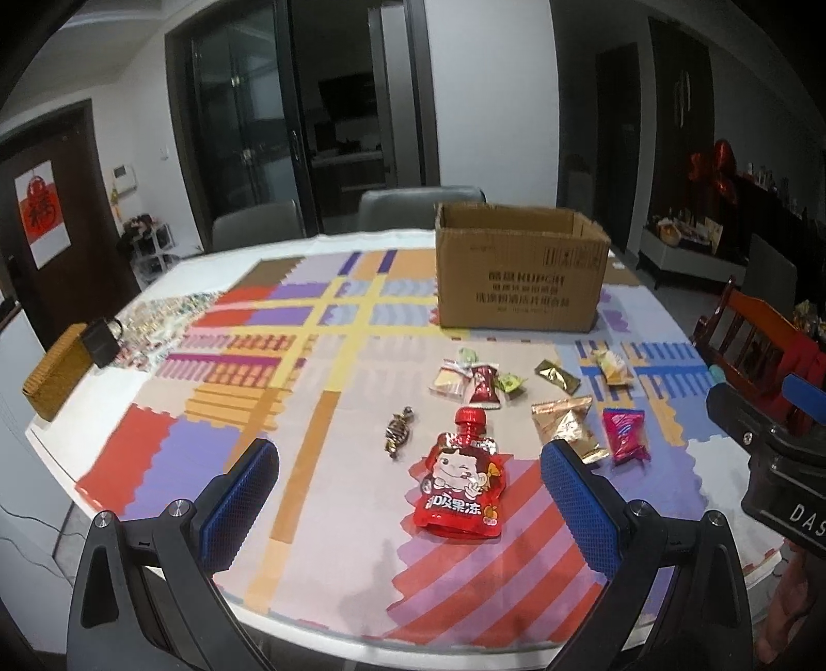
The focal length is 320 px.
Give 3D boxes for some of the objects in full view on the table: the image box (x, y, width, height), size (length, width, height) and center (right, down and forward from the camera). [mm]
1. red jelly pouch: [413, 433, 92, 106], [97, 73, 27], [46, 134, 256] mm
2. red jelly pouch: [602, 409, 48, 55], [62, 50, 30], [229, 104, 269] mm
3. brown wrapped candy: [385, 406, 29, 54], [59, 21, 18], [-13, 97, 320] mm

